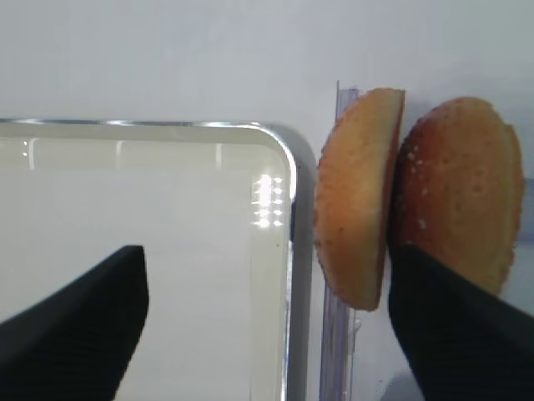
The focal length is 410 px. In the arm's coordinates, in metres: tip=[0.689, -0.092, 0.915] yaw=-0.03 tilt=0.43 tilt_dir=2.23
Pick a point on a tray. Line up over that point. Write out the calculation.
Tray: pixel (212, 195)
Where the gripper would land: (325, 220)
Error right in the picture ≈ -0.072 m
Error up in the picture ≈ 0.013 m
Picture right, in the arm's axes = (cos(yaw), sin(yaw)) = (cos(-0.03), sin(-0.03)) = (1.000, -0.030)
Picture up, in the arm's axes = (-sin(yaw), cos(yaw)) = (0.030, 1.000)
Move = error right × picture right + error up × picture up = -0.072 × (1.000, -0.030) + 0.013 × (0.030, 1.000) = (-0.072, 0.015) m
Goal = tip + move = (0.689, -0.092) + (-0.072, 0.015) = (0.617, -0.077) m
Distance to move = √((-0.072)² + 0.015²) = 0.074 m
Lined up to begin with (within 0.02 m)? 0.074 ≥ 0.02, so no
